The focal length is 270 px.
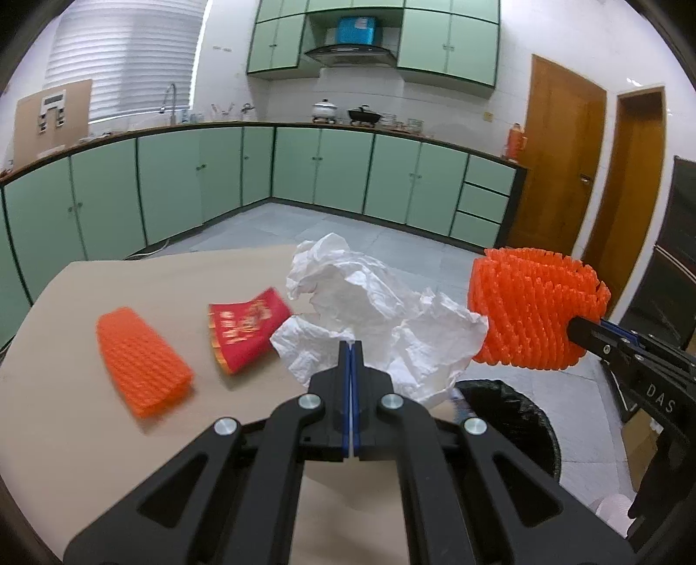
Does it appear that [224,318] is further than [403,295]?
Yes

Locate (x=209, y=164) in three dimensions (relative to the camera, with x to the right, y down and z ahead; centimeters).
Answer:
(-99.2, -84.8, 155.2)

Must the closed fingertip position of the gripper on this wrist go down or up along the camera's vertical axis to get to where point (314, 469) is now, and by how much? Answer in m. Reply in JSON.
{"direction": "down", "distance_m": 0.092}

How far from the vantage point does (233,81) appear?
1.899 metres

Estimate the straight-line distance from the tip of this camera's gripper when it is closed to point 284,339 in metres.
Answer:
0.034

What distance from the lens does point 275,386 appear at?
206 mm

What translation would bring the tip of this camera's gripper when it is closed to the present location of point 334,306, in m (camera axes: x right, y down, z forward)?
(-0.008, -0.024, 0.006)

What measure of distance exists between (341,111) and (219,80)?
4.216 feet

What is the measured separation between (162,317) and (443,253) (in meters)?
1.861

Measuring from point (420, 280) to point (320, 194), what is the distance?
49.99 inches

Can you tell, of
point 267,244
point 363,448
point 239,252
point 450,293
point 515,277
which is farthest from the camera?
point 267,244

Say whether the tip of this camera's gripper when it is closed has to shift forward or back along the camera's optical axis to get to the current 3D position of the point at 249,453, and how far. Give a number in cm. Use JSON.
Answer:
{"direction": "back", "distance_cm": 6.8}

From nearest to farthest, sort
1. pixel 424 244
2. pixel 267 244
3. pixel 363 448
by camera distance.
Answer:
pixel 363 448 < pixel 267 244 < pixel 424 244

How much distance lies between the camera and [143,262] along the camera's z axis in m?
0.343

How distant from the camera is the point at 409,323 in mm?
127

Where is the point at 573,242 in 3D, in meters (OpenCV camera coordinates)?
(2.299, -0.439, 2.026)

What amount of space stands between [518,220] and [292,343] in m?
2.729

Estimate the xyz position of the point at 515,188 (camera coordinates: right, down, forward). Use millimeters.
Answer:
(1227, -720, 1631)

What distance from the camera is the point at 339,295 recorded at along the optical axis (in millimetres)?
135

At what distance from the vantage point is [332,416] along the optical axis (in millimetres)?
78

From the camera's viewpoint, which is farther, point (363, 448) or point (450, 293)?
point (450, 293)

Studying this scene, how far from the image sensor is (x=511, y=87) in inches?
63.56

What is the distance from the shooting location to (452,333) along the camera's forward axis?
0.122 m

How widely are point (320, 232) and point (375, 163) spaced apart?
706 millimetres

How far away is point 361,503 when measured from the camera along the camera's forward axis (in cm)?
13.2

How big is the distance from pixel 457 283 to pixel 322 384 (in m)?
1.554

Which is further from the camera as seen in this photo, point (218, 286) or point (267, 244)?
point (267, 244)
